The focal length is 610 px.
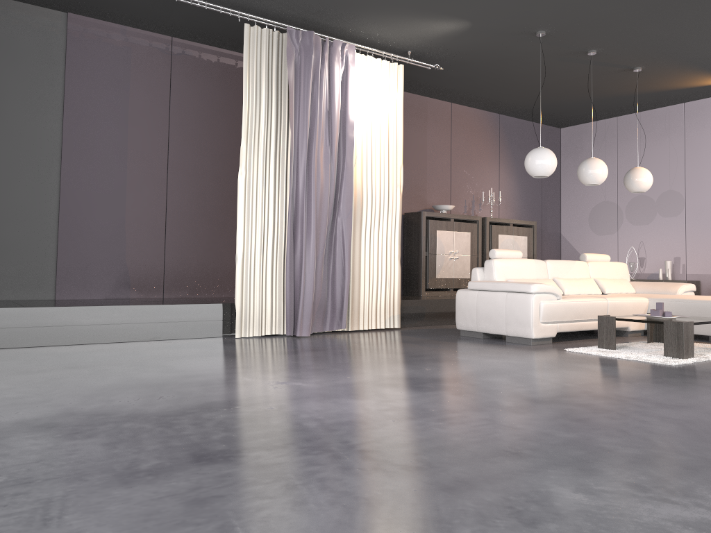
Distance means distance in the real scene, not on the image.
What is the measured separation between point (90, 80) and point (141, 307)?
7.70ft

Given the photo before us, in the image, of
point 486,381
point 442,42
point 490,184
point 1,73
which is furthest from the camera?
point 490,184

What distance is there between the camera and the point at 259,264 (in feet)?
18.3

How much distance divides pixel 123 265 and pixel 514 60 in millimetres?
4721

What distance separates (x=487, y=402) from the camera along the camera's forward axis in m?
2.96

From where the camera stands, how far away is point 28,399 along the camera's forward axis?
2.85 m

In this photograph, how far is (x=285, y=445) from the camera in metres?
2.17

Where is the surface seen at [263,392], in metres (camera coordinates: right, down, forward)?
(-0.46, 0.79, 3.10)

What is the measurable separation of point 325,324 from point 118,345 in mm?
1948

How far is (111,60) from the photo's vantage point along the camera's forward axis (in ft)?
19.7

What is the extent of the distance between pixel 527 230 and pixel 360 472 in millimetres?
7488

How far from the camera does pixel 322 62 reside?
5866 millimetres

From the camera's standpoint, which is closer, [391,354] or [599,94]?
[391,354]

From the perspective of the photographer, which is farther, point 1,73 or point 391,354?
point 1,73

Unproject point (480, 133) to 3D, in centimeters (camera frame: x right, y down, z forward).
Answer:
(184, -150, 901)

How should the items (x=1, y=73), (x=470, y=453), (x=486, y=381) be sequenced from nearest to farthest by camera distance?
1. (x=470, y=453)
2. (x=486, y=381)
3. (x=1, y=73)

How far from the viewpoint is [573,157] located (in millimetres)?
9900

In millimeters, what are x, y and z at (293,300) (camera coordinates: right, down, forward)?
(-563, 587, 5570)

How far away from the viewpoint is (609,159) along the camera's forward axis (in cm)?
938

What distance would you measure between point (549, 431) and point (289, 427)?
1.03 meters

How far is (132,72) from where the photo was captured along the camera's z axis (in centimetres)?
613

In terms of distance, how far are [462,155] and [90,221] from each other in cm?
509
